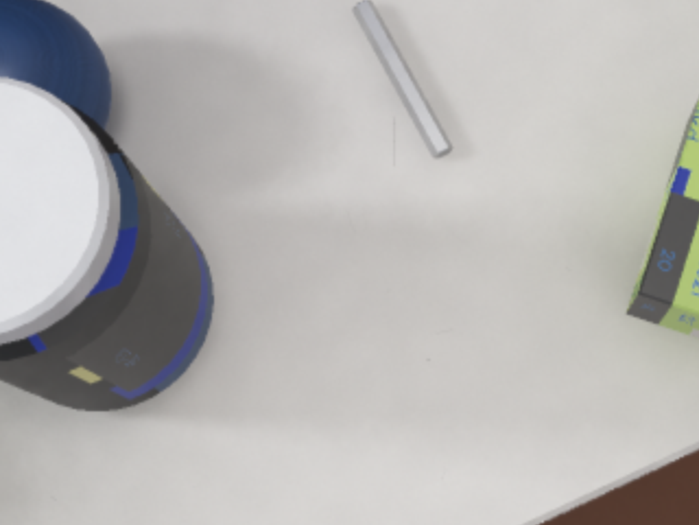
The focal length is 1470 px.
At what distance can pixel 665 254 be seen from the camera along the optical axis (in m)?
0.431

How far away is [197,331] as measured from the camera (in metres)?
0.454

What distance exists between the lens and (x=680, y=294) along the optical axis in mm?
428

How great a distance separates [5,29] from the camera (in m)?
0.439

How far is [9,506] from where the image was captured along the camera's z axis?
46.8cm
